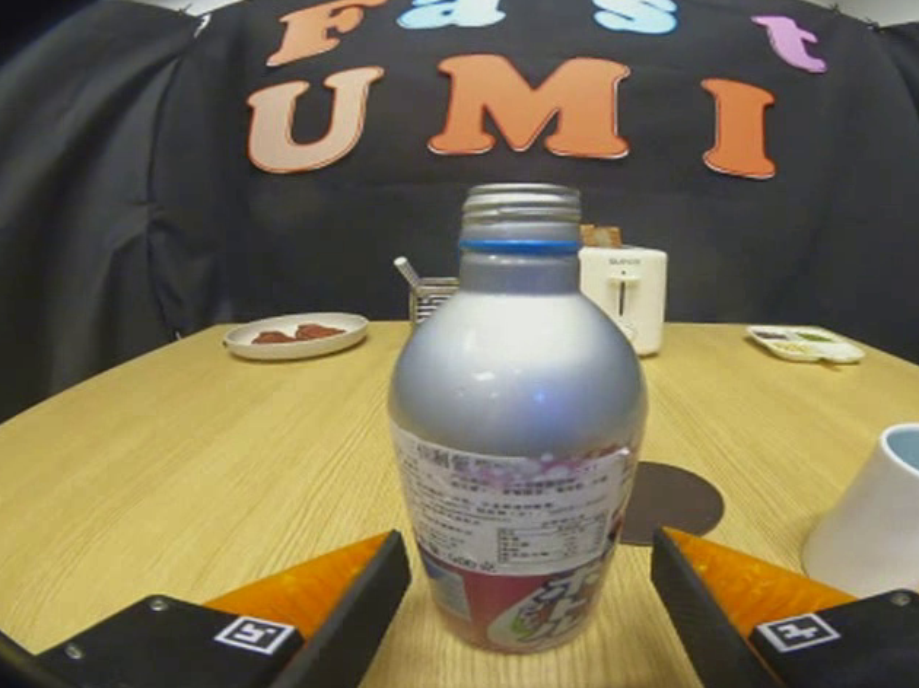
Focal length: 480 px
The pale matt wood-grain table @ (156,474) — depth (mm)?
About 266 mm.
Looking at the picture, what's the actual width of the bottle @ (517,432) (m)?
About 0.060 m, judging by the image.
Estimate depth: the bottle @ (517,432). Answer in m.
0.099 m, roughly.
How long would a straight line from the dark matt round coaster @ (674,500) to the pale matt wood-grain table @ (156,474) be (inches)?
Around 13.6 in.
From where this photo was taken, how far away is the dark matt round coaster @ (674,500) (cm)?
The depth is 23.5 cm.
